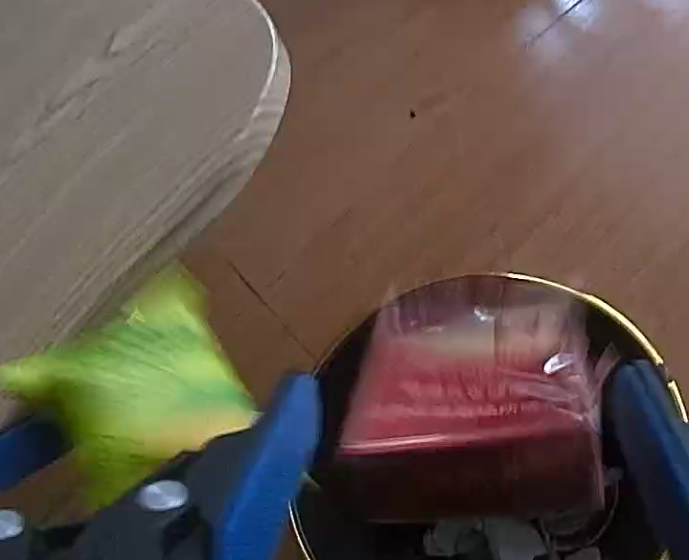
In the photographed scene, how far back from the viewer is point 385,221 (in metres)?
0.716

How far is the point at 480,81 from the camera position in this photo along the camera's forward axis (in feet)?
2.525

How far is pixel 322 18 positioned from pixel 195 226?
0.845 m

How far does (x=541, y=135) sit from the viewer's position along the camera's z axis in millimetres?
694

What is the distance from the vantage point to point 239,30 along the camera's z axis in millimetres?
262

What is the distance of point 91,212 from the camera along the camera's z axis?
0.239 metres

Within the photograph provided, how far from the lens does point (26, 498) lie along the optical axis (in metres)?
0.679

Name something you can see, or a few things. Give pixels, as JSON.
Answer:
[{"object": "red box", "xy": [467, 421]}]

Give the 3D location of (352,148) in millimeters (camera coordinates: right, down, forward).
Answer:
(8, -178, 789)

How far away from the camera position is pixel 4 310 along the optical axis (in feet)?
0.774

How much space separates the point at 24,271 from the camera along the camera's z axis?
0.240m

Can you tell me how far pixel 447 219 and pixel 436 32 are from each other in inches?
13.67

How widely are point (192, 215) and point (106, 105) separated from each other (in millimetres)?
102

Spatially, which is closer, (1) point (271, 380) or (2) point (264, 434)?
(2) point (264, 434)

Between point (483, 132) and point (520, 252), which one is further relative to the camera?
point (483, 132)

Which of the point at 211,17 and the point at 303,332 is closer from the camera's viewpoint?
the point at 211,17

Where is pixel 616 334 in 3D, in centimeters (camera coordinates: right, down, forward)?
(16.0, 3.4, 32.2)

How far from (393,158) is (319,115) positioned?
154 millimetres
